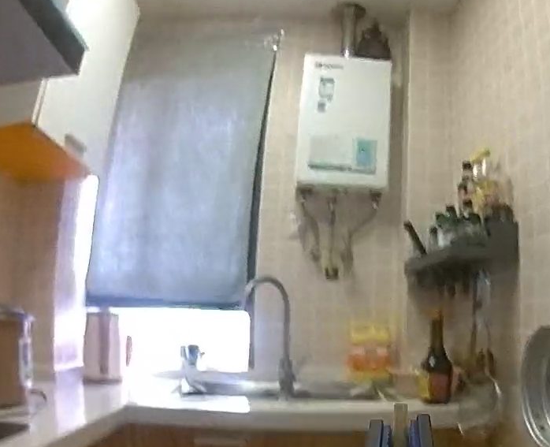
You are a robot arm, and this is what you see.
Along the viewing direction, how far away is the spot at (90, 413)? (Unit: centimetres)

103.9

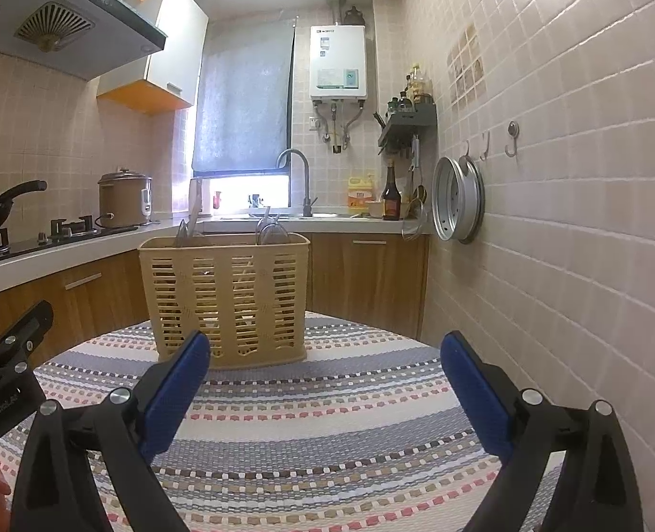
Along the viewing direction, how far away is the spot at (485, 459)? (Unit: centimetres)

18.4

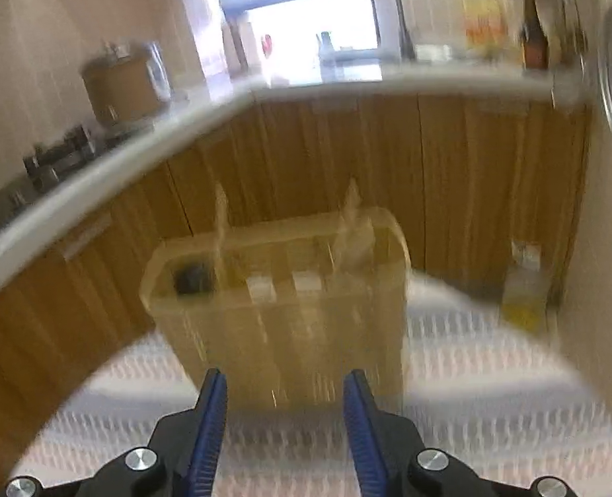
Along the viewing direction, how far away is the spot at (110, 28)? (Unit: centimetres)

131.4

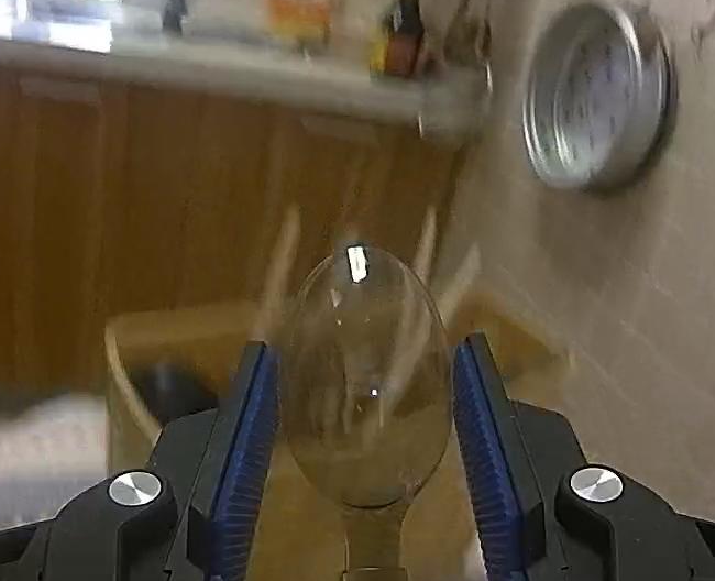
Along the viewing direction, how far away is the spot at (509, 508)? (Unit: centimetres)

7.9

